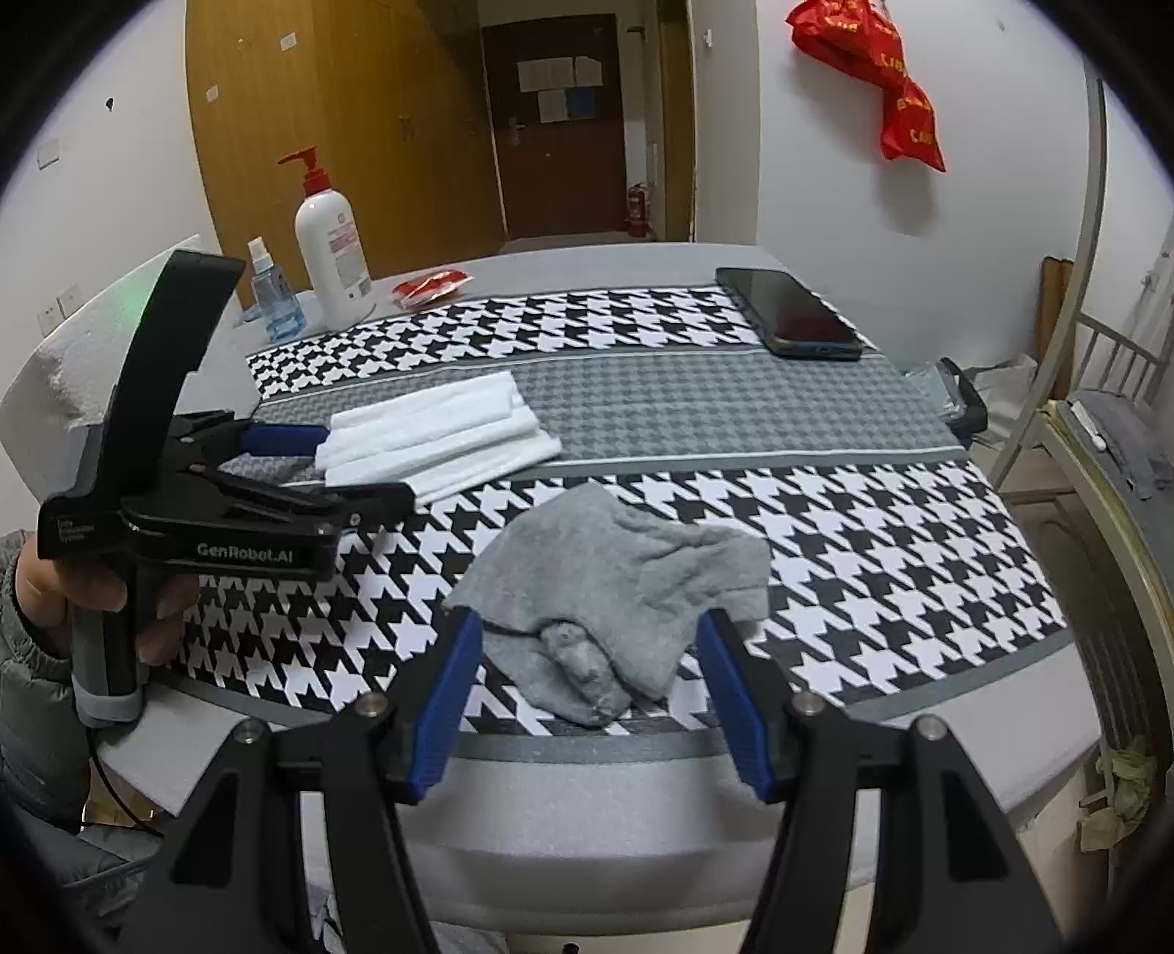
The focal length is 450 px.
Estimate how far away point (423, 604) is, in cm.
16.4
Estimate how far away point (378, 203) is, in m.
1.293
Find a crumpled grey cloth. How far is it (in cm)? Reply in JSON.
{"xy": [624, 588], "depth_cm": 14.3}
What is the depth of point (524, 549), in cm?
15.7
